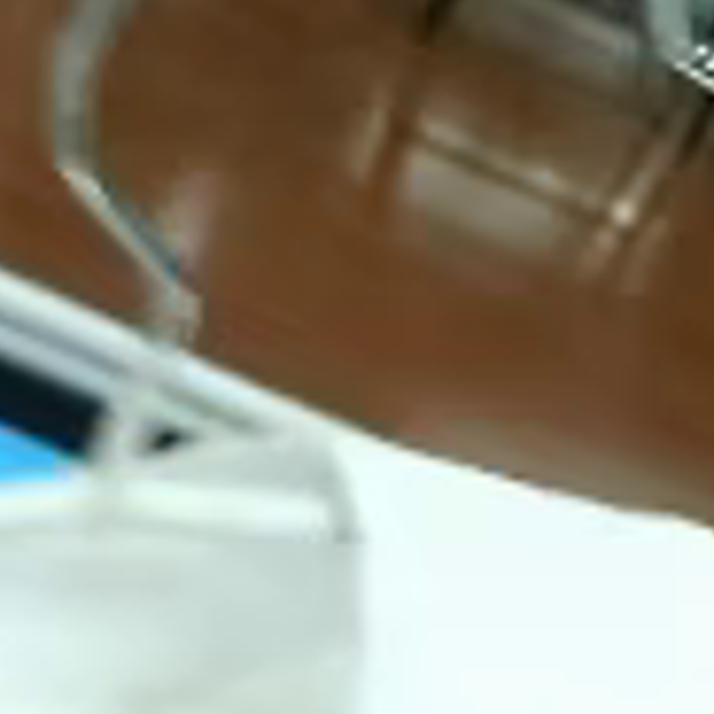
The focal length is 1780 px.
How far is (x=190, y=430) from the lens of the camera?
0.935 metres

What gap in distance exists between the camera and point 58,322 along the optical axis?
940 millimetres

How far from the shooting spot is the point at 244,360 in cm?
232.1

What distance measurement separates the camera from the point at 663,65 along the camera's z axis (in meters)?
3.485
